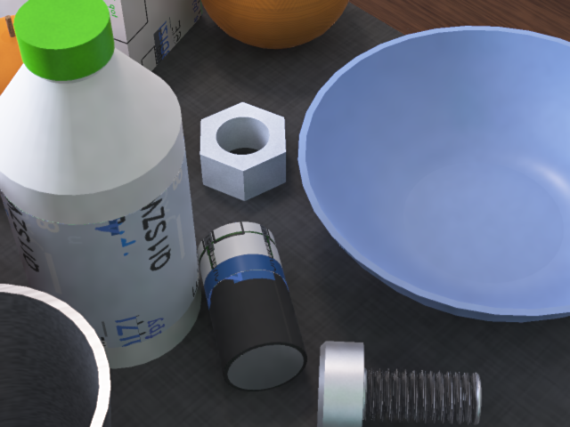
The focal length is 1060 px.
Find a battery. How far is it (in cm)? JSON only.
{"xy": [250, 308], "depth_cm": 40.3}
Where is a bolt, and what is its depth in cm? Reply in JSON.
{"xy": [389, 393], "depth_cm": 38.8}
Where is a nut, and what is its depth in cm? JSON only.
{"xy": [239, 134], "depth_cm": 49.9}
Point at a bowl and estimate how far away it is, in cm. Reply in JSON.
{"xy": [451, 169], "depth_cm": 49.0}
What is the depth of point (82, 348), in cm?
32.2
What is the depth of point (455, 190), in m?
0.481
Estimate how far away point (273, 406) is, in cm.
41.3
